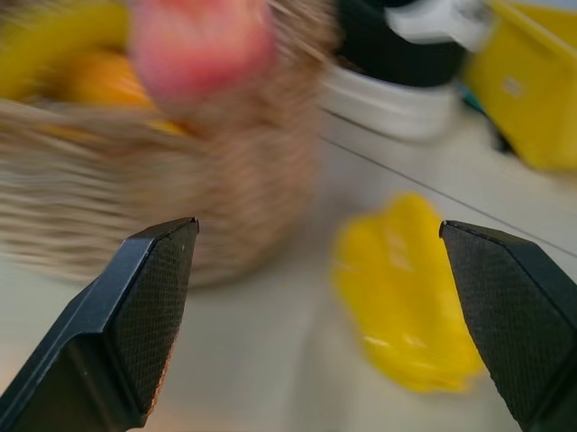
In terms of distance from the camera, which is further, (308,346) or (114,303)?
(308,346)

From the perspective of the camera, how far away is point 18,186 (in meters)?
0.119

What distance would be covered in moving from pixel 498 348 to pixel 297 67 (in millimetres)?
118

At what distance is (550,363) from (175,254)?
0.077 m

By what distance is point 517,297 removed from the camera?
0.227 feet

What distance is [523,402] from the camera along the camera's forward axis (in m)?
0.067

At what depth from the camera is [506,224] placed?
0.809ft

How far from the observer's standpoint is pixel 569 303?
0.061 m

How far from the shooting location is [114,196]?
12.1cm

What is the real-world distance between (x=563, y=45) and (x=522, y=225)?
129mm

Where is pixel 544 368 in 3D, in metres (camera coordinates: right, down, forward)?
(0.046, 0.027, 0.062)

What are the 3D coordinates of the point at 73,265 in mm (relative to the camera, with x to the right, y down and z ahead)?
(-89, 21, 149)

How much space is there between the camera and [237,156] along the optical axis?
5.23 inches

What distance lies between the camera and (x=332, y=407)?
146 mm

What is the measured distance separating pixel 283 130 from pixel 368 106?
15.8 centimetres

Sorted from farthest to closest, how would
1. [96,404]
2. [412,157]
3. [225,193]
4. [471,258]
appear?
[412,157] → [225,193] → [471,258] → [96,404]

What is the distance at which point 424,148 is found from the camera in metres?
0.303

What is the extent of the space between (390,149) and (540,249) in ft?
0.764

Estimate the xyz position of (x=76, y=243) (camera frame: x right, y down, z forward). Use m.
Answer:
(-0.082, 0.011, 0.139)

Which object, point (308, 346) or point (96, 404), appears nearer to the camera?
point (96, 404)

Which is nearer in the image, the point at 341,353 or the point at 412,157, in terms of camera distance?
the point at 341,353

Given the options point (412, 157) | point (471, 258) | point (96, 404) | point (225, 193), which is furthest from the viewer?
point (412, 157)

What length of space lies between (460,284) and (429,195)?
181 mm
